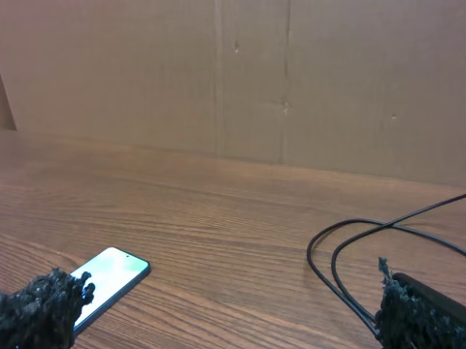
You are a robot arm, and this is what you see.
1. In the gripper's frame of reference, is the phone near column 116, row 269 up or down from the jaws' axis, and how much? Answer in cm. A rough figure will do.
down 18 cm
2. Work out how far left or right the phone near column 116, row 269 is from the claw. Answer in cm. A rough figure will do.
left 14 cm
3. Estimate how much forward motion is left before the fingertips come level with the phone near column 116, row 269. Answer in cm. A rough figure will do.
around 21 cm
